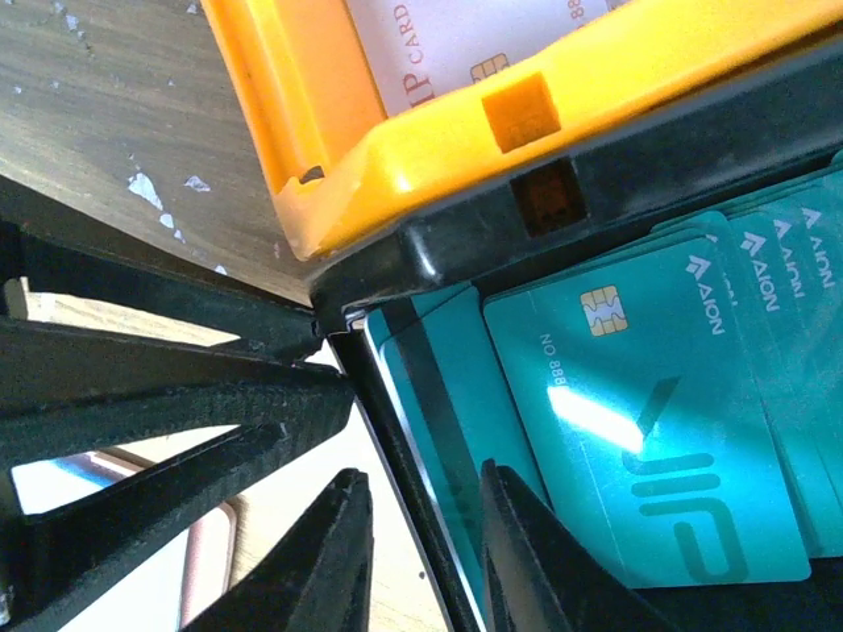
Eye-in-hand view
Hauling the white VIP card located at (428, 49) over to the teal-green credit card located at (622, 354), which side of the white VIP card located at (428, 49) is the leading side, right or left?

right

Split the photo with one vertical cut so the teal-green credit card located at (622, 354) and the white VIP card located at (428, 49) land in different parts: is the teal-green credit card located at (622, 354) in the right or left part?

right

